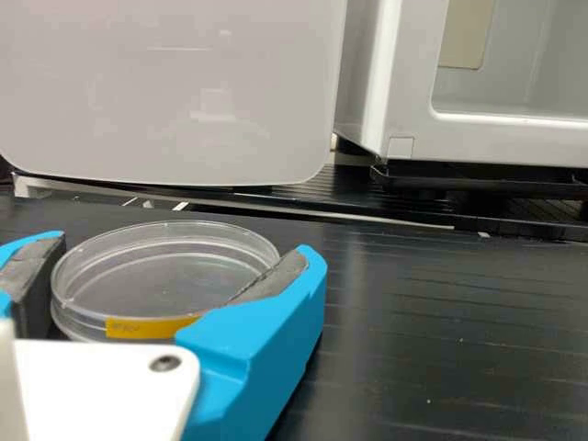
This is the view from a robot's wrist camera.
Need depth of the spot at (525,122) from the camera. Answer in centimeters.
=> about 32.8 cm
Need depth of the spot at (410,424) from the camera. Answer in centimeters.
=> about 13.0 cm
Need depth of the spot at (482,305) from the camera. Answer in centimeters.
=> about 19.8 cm
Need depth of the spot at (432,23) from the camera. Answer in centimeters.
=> about 29.5 cm
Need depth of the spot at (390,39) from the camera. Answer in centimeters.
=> about 30.2 cm
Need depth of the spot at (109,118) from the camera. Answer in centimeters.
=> about 34.1 cm
